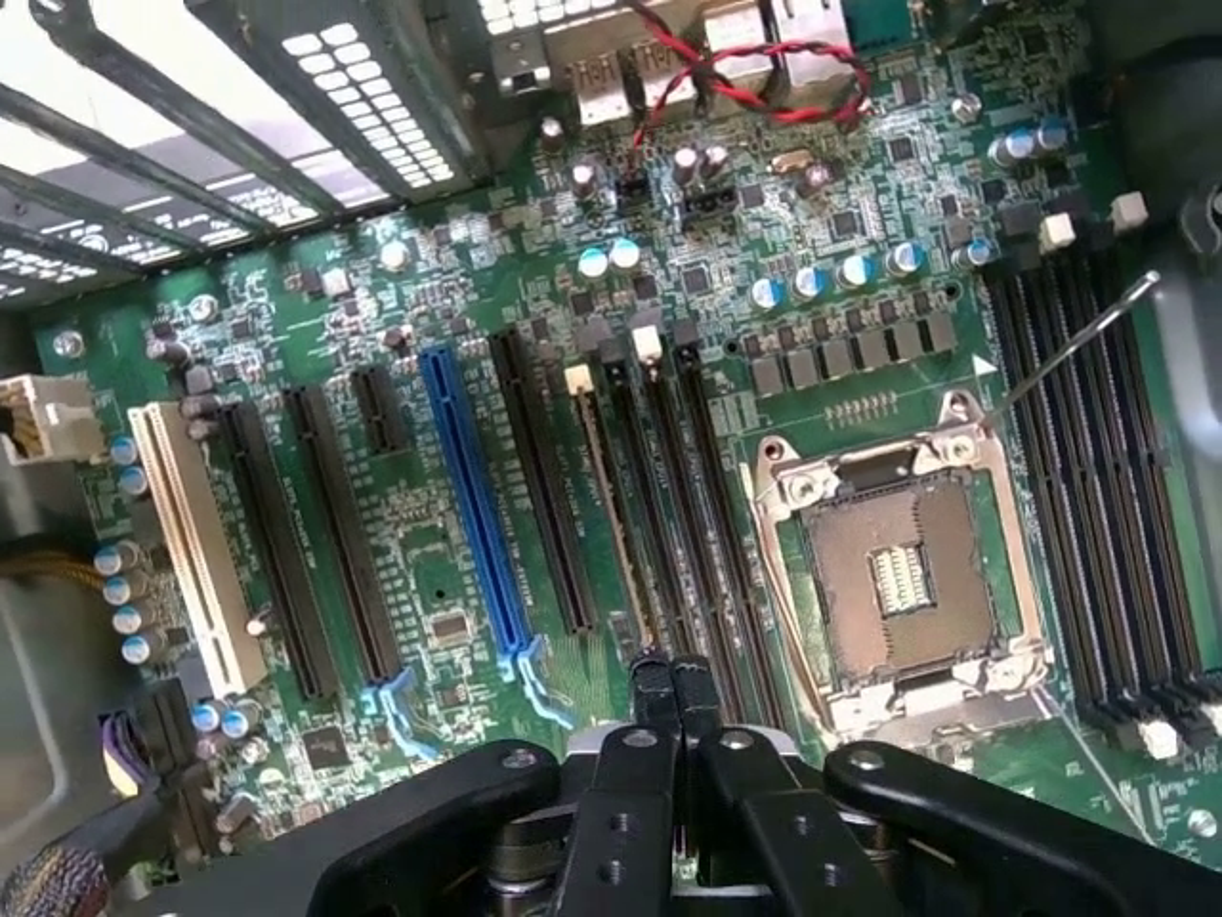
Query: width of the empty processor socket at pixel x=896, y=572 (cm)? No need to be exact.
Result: 7
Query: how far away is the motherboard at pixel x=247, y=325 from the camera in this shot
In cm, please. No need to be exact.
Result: 22
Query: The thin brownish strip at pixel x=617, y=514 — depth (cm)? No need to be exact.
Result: 22
